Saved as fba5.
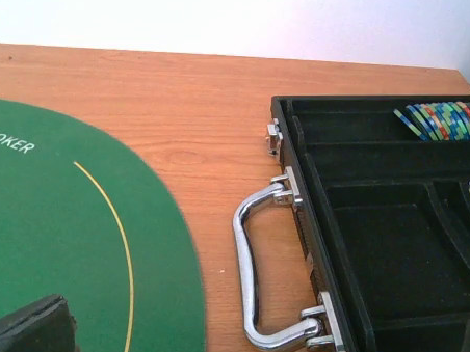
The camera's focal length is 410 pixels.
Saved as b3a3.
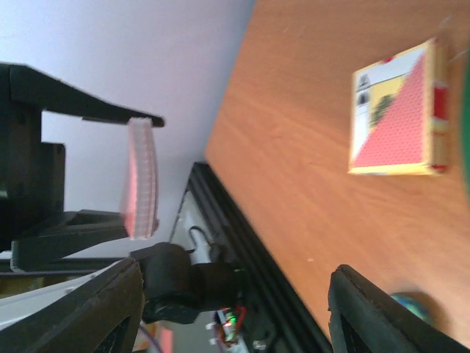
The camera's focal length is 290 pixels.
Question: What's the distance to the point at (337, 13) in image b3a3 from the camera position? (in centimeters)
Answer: 30.8 cm

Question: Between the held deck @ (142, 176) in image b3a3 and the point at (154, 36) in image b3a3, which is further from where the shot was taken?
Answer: the point at (154, 36) in image b3a3

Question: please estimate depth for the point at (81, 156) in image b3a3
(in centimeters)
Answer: 54.2 cm

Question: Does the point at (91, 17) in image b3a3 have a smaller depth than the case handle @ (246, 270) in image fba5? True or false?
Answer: false

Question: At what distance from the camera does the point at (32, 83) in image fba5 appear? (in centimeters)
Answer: 39.8 cm

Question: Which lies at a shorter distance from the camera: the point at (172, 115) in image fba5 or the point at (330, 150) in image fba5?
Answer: the point at (330, 150) in image fba5

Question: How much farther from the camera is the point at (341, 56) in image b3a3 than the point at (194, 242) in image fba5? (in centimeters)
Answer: 4.7 cm

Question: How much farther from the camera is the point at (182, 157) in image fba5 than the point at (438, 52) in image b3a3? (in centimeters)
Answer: 11.5 cm

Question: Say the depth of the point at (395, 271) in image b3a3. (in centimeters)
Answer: 21.9 cm

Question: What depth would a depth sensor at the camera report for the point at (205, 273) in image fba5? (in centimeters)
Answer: 23.1 cm

